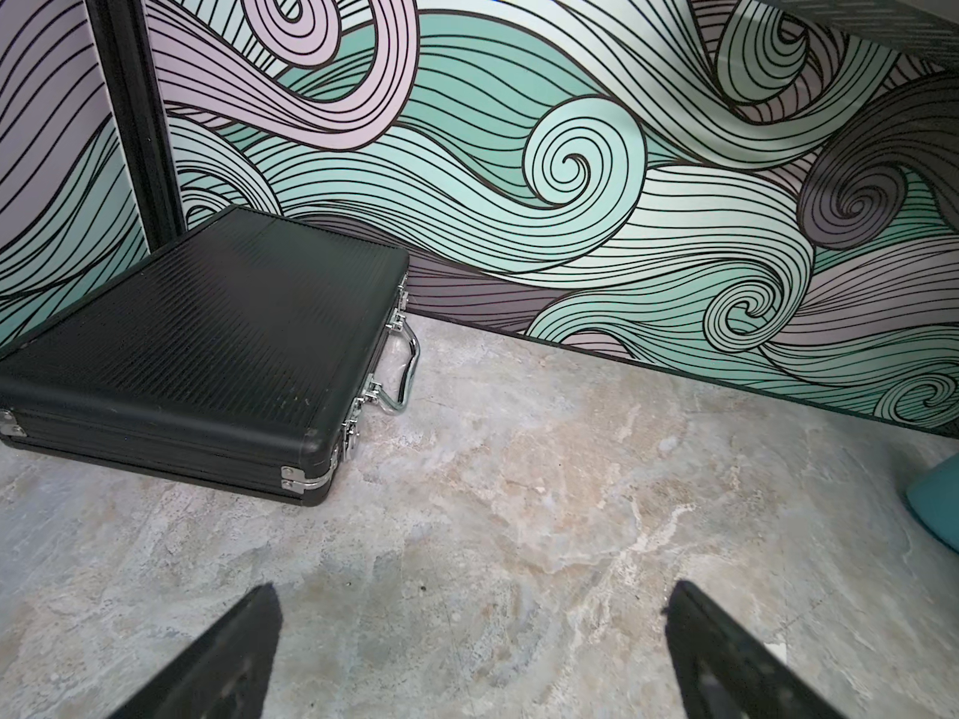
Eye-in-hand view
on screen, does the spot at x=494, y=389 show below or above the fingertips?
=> above
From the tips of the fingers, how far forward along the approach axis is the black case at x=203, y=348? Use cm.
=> 20.4
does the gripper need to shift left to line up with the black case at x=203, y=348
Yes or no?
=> yes
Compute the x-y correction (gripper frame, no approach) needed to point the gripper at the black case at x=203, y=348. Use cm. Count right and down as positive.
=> (-19.4, 3.2)
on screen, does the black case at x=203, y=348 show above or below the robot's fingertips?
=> above
